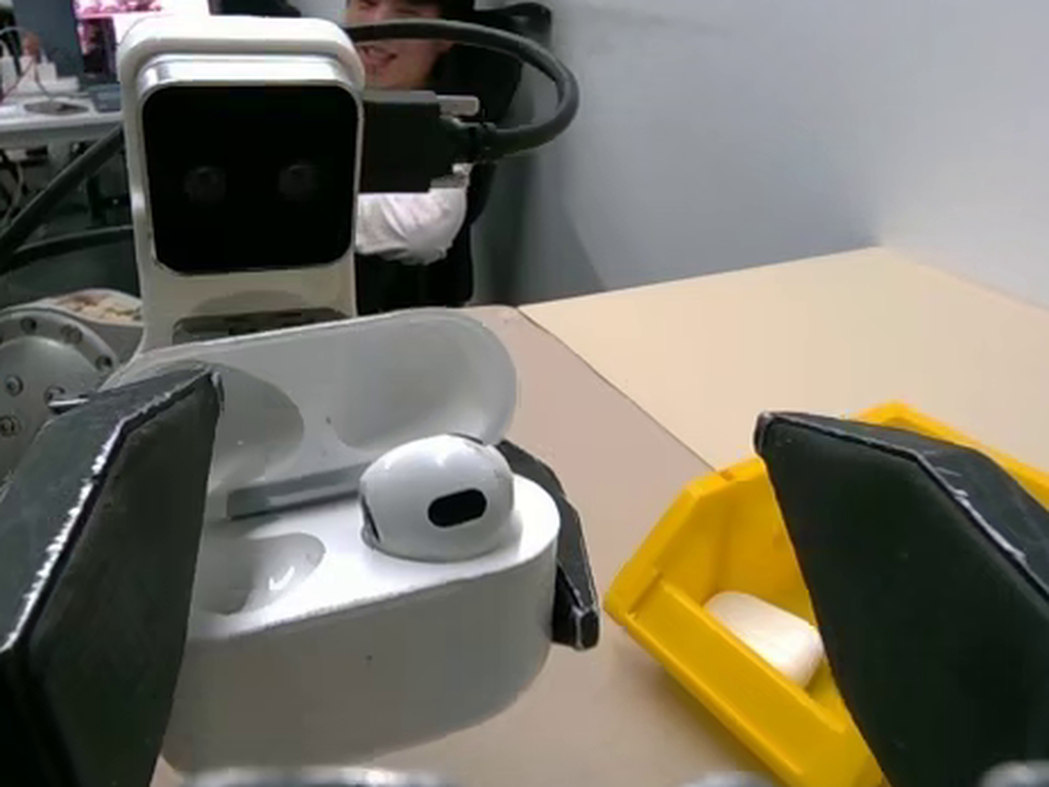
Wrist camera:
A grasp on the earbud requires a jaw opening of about 18 mm.
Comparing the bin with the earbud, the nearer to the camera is the earbud.
